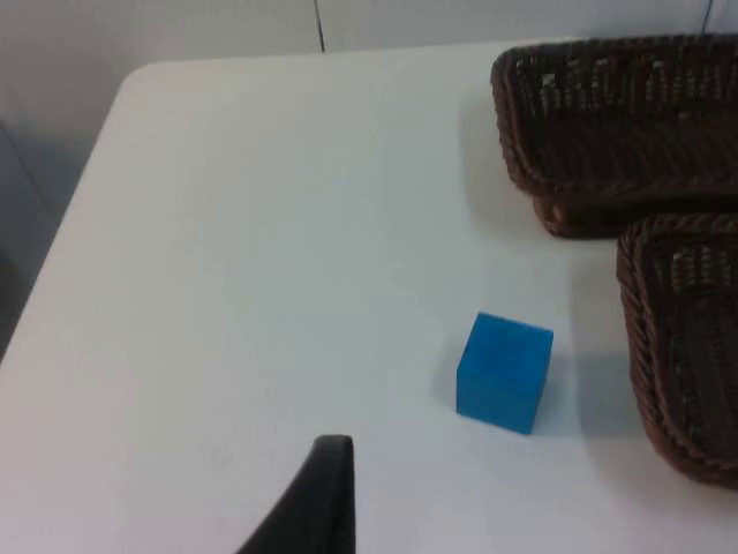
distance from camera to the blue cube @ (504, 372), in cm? ~42 cm
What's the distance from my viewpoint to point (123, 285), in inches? ~22 in
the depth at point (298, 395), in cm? ~48 cm
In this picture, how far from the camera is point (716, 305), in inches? ~19 in
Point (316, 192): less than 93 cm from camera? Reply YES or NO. YES
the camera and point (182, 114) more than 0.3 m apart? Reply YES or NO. YES
